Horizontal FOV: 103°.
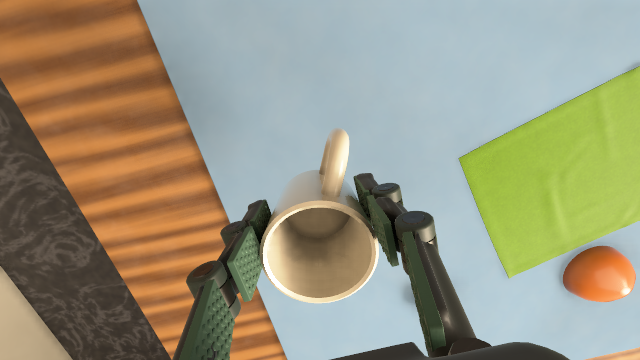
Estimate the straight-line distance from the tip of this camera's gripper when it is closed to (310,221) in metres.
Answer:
0.045

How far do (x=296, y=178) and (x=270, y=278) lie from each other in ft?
0.241

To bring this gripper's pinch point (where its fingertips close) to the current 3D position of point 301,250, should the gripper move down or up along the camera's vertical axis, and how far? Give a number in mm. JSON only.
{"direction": "down", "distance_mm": 31}

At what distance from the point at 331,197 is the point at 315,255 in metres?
0.072

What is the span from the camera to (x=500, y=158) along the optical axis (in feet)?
1.196

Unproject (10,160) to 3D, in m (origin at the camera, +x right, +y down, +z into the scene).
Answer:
(-1.326, -0.084, 1.092)

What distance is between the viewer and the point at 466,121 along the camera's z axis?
1.142ft

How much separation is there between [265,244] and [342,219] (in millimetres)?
86

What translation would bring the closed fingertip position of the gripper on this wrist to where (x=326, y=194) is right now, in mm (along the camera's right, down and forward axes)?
(8, -15, -26)

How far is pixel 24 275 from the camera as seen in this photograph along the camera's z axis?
4.139 feet

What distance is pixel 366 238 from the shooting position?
158 millimetres

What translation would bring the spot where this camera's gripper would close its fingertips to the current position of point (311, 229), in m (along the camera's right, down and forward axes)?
(-0.003, 0.019, 0.046)

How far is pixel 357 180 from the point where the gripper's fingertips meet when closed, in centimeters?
3.7

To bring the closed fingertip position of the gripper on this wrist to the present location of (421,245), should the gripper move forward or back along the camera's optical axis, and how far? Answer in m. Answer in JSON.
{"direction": "back", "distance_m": 0.077}

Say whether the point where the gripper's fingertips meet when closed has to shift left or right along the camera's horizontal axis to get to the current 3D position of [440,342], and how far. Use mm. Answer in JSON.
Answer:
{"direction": "right", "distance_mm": 34}

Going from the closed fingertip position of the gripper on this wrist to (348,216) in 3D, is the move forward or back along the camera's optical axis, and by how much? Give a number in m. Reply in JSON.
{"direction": "forward", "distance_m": 0.043}

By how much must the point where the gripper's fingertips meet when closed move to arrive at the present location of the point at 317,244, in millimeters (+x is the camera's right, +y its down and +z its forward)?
(2, 30, 40)

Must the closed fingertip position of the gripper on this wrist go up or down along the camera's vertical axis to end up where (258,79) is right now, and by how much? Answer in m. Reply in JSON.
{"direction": "up", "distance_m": 0.150}

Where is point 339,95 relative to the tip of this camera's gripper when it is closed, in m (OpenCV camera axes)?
(0.030, -0.133, 0.164)

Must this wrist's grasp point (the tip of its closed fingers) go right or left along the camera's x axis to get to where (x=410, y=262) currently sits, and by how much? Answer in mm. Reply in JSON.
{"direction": "right", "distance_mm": 35}
